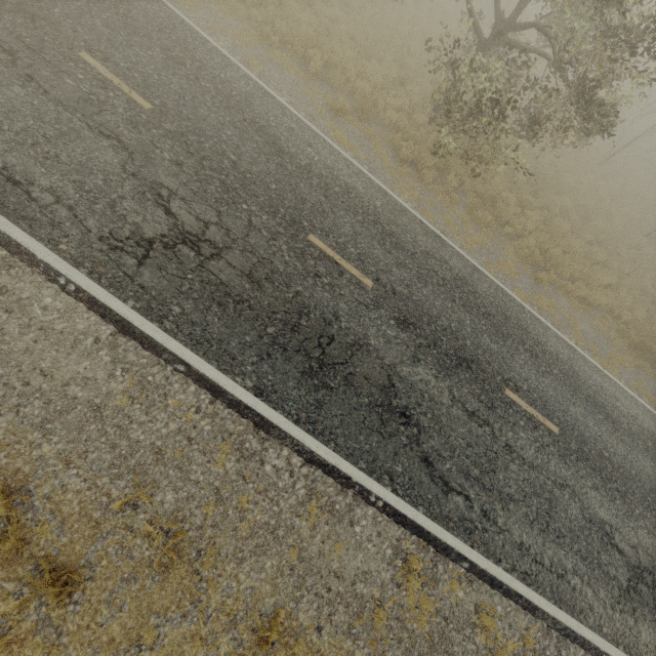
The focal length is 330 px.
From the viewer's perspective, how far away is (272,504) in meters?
4.90

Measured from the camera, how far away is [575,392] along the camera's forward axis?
29.9 ft

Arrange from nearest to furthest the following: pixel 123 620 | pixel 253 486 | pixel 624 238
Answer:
pixel 123 620 → pixel 253 486 → pixel 624 238

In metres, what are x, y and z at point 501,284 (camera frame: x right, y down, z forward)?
(5.30, -1.33, 10.00)

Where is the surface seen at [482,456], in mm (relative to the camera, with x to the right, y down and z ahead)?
(3154, 2630, 6707)

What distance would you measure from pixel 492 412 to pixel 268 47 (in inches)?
484

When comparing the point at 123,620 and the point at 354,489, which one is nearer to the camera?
the point at 123,620

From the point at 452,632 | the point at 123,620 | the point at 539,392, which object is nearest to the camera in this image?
the point at 123,620

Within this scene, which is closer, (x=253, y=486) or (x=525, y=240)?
(x=253, y=486)

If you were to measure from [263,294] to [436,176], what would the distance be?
8638 mm

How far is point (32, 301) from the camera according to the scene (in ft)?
15.2

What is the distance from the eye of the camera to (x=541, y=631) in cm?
589

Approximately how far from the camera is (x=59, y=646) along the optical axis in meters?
3.48

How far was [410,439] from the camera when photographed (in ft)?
20.2

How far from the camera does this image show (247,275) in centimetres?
609

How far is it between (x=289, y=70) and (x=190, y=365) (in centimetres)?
999

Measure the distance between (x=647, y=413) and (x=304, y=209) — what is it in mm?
12410

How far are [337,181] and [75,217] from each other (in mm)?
5742

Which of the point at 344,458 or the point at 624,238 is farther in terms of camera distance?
the point at 624,238

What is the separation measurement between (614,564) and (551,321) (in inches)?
255

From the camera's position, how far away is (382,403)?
245 inches

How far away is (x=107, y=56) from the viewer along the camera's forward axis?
22.3ft

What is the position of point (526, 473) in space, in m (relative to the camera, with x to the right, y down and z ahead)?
(4.25, 3.11, 7.03)
